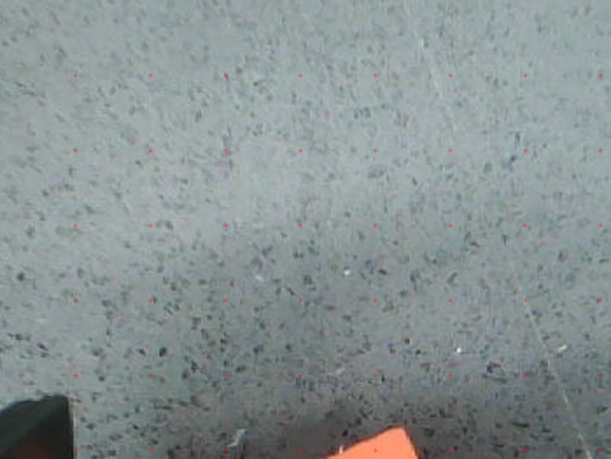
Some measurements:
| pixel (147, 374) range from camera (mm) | 242 |
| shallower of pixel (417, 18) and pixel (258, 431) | pixel (258, 431) |
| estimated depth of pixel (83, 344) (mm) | 244 |
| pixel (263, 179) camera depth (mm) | 271 |
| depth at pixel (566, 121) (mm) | 289 |
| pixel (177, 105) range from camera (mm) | 280 |
